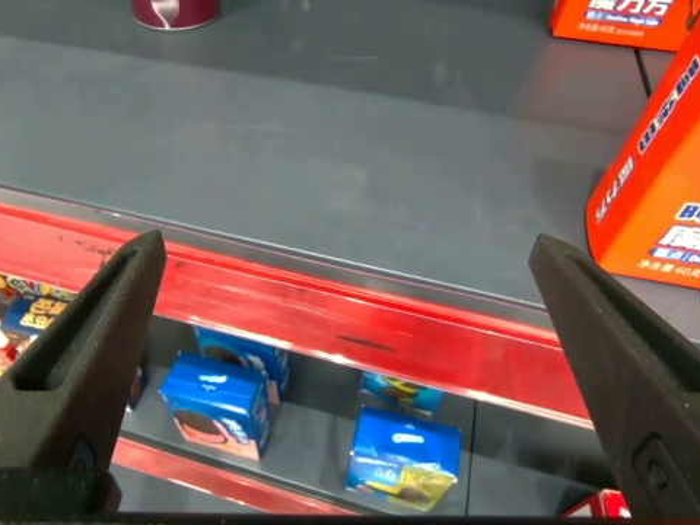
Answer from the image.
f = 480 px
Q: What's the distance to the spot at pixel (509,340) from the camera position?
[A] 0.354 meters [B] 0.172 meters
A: [B] 0.172 meters
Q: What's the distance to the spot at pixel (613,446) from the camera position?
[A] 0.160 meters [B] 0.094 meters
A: [B] 0.094 meters
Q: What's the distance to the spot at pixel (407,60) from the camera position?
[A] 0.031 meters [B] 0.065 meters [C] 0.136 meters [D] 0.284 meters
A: [D] 0.284 meters
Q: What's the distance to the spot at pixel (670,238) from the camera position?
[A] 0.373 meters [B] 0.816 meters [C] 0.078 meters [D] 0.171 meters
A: [D] 0.171 meters
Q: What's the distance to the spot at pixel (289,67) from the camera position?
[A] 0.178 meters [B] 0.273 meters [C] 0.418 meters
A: [B] 0.273 meters
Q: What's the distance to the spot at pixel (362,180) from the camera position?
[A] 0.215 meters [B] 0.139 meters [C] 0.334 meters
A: [A] 0.215 meters
